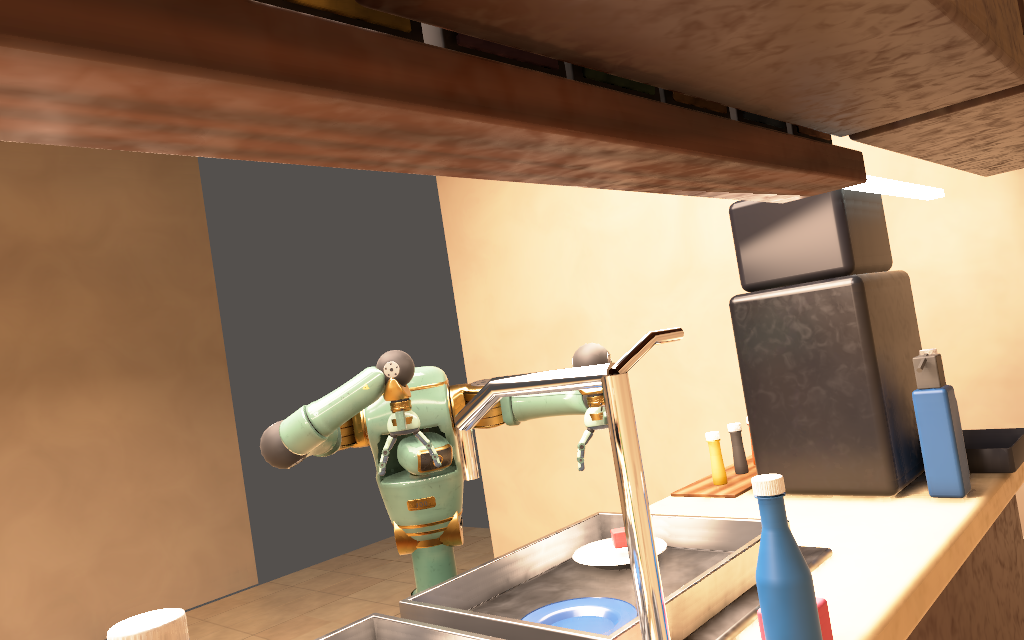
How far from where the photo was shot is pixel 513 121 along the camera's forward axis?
574 millimetres

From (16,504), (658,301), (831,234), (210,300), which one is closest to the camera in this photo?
(831,234)

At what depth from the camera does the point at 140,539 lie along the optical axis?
15.153ft

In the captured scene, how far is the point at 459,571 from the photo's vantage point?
15.297 ft

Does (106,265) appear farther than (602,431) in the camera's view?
Yes

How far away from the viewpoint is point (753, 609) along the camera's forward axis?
98.8cm

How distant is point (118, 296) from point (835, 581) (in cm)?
468.6

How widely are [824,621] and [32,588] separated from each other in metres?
4.618

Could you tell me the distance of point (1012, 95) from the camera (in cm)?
104.8

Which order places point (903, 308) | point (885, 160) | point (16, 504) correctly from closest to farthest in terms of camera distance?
point (903, 308)
point (885, 160)
point (16, 504)

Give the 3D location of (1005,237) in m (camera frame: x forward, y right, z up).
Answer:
(2.033, 1.318, 0.220)

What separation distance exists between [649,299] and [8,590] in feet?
12.460

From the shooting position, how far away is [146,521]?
15.280 ft

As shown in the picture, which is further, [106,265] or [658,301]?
[106,265]

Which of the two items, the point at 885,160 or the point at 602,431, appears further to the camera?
the point at 602,431

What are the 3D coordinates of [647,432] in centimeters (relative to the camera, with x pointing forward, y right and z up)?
(284.3, 50.6, -42.0)

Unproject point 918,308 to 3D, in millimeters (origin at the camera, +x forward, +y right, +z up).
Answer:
(2189, 1169, 33)

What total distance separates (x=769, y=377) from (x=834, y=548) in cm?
44.4

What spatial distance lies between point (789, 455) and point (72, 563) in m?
4.290

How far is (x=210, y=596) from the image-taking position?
15.998 ft

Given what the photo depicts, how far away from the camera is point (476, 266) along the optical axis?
3378 millimetres

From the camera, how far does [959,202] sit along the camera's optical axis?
2.098m

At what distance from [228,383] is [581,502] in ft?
9.977
